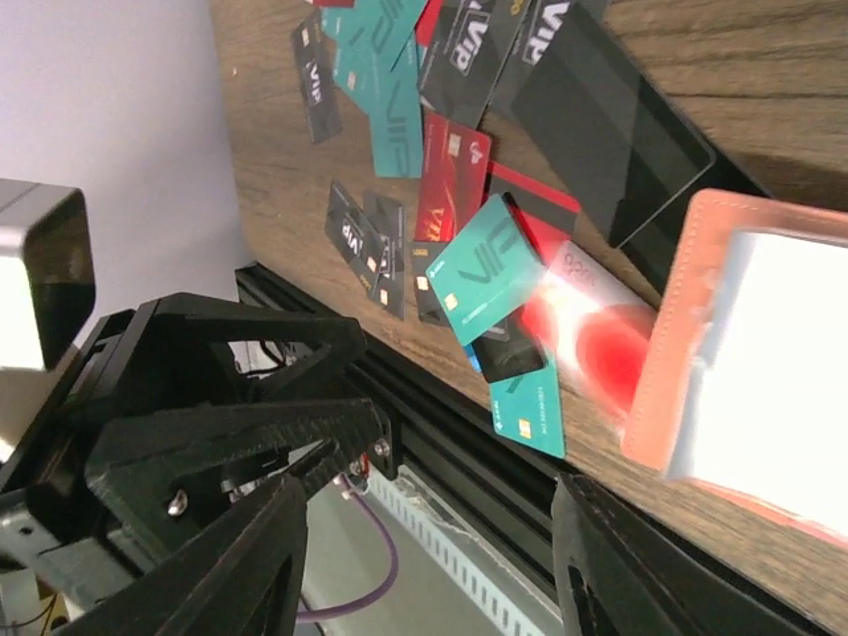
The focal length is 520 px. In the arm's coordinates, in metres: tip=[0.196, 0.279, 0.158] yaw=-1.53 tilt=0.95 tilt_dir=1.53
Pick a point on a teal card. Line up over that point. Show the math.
Teal card: at (490, 270)
Spot straight below the gripper: (737, 351)
Error right in the picture ≈ -0.138 m
Error up in the picture ≈ -0.011 m (measured parallel to the ground, though from here the point appears above the landing spot)
Picture right, in the arm's axes = (cos(yaw), sin(yaw)) = (cos(-1.53), sin(-1.53)) = (0.041, -0.999)
Picture up, in the arm's axes = (-sin(yaw), cos(yaw)) = (0.999, 0.041)
Move = error right · picture right + error up · picture up = -0.138 · (0.041, -0.999) + (-0.011) · (0.999, 0.041) = (-0.017, 0.137) m
Target = tip + move = (0.196, 0.279) + (-0.017, 0.137) = (0.179, 0.416) m
Length of the move = √((-0.017)² + 0.137²) = 0.138 m
Lined up before moving (within 0.02 m)? 0.138 ≥ 0.02, so no
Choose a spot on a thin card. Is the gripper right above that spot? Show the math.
Thin card: at (351, 232)
Spot straight below the gripper: (737, 351)
Error right in the picture ≈ -0.298 m
Error up in the picture ≈ -0.019 m (measured parallel to the ground, though from here the point appears above the landing spot)
Picture right, in the arm's axes = (cos(yaw), sin(yaw)) = (cos(-1.53), sin(-1.53)) = (0.041, -0.999)
Picture up, in the arm's axes = (-sin(yaw), cos(yaw)) = (0.999, 0.041)
Move = error right · picture right + error up · picture up = -0.298 · (0.041, -0.999) + (-0.019) · (0.999, 0.041) = (-0.031, 0.297) m
Target = tip + move = (0.196, 0.279) + (-0.031, 0.297) = (0.165, 0.576) m
Length of the move = √((-0.031)² + 0.297²) = 0.299 m
Lined up (within 0.02 m)? 0.299 ≥ 0.02, so no
